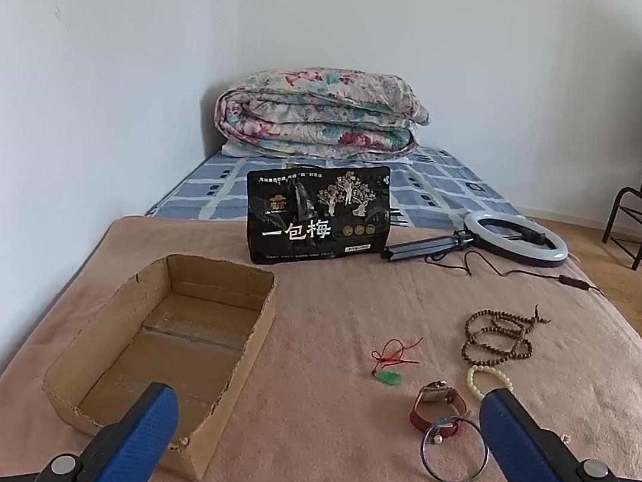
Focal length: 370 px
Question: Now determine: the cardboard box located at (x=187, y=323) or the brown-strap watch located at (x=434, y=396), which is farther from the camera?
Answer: the cardboard box

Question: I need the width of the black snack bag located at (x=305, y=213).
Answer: 14.7 cm

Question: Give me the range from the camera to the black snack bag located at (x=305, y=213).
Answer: 56.8 cm

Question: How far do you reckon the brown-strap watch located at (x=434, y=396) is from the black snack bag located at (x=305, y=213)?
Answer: 34.2 cm

